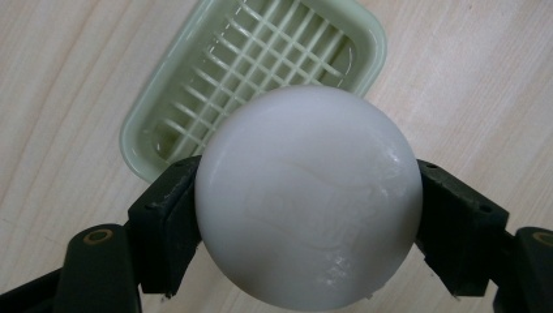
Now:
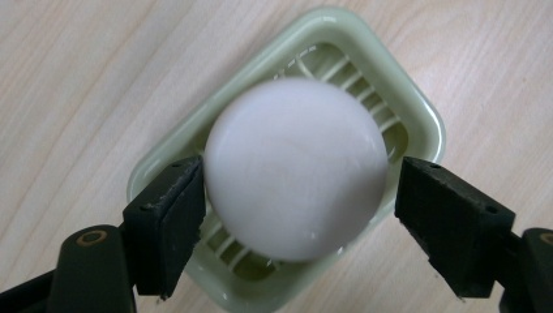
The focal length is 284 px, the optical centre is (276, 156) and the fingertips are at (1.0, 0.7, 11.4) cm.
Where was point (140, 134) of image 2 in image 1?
[120, 86]
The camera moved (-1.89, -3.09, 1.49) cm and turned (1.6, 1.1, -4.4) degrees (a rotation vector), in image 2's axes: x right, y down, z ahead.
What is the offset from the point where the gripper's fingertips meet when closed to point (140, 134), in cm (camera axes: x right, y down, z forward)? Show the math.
Same point in image 1: (120, 86)
Lens distortion: small
Without the rotation = (120, 86) rotated by (-1.6, -1.1, 4.4) degrees = (120, 82)
Shift in y = 82 − 134 = -52 px
Pixels from centre = 82 − 156 = -74 px
Depth = (focal length × move down − pixels from centre × move ahead) ÷ shift = (284 × (-3.09) − (-74) × 1.49) ÷ (-52) = (-877.56 − (-110.26)) ÷ (-52) = -767.3 ÷ (-52) = 14.8 cm
Right of the camera = (x − centre x) × depth ÷ focal length = (140 − 276) × 14.8 ÷ 284 = -7.1 cm
Down from the camera = (y − centre y) × depth ÷ focal length = (134 − 156) × 14.8 ÷ 284 = -1.1 cm
Offset = (right, down, depth) − fingertips = (-7.1, -1.1, 14.8) − (1.0, 0.7, 11.4) = (-8.1, -1.8, 3.4) cm
Is that point where the fingertips would close? no
